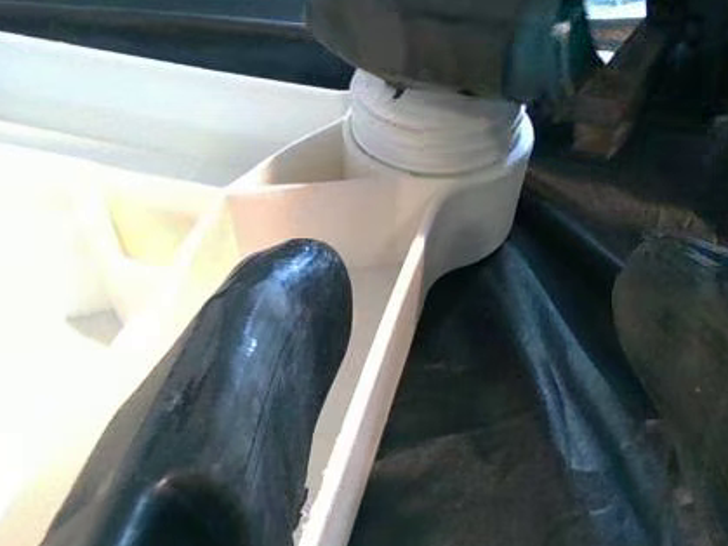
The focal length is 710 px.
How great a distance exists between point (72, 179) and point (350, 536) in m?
0.107

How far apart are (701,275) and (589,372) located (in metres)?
0.095

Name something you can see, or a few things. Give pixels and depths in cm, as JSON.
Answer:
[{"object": "threaded socket", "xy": [442, 160], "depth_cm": 16.7}]

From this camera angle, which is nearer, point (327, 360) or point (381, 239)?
point (327, 360)

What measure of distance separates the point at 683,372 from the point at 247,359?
47 millimetres

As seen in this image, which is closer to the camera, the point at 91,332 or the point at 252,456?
the point at 252,456

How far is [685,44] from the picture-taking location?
0.135m

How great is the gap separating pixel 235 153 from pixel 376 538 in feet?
0.370

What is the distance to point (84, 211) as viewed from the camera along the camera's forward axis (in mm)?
176

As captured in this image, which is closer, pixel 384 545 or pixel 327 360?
pixel 327 360

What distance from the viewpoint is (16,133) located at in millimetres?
216

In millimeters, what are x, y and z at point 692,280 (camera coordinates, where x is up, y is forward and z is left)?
(-1, 77, -37)

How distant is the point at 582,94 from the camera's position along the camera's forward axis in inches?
5.26

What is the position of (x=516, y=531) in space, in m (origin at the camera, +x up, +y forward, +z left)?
(-0.051, 0.140, -0.030)

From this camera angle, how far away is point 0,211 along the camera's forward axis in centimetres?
18.7

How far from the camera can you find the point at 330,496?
10.9 centimetres

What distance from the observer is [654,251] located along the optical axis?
87 mm

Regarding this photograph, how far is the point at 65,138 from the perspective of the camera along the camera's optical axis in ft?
0.697
